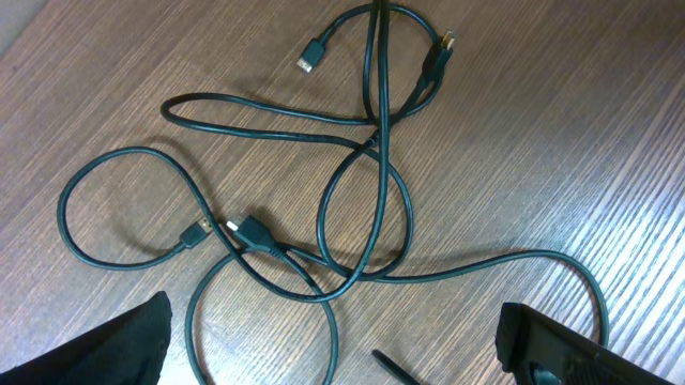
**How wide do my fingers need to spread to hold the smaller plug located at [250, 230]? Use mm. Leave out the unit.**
22

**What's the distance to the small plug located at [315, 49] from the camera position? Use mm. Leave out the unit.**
300

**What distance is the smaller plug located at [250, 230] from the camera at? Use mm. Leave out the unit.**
276

